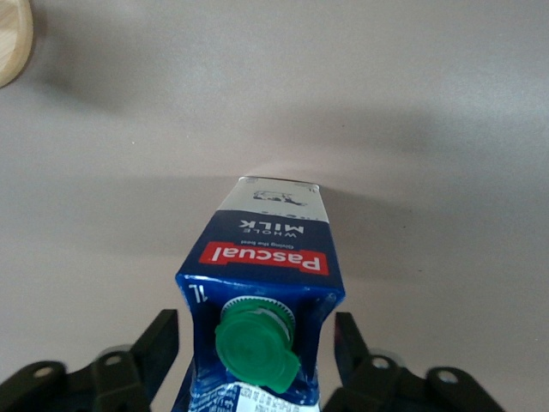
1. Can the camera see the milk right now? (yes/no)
Yes
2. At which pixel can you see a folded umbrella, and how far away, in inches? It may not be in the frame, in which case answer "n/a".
n/a
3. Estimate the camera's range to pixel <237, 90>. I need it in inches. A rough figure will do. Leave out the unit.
11
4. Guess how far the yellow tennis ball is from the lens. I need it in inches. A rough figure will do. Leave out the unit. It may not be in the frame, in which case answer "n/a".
n/a
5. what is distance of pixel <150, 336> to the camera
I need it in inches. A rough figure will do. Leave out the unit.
5
